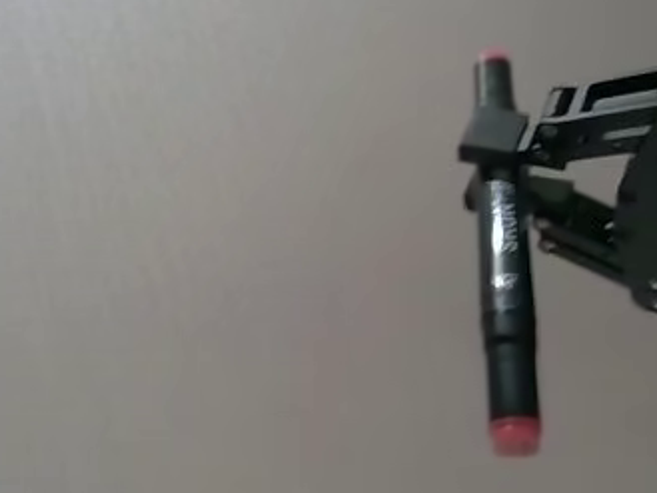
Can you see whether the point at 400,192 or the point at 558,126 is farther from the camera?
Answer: the point at 400,192
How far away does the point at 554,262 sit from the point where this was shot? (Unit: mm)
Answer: 455 mm
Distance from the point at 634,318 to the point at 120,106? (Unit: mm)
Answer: 316 mm
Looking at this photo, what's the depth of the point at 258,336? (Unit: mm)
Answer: 411 mm
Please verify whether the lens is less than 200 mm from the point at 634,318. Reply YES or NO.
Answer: NO
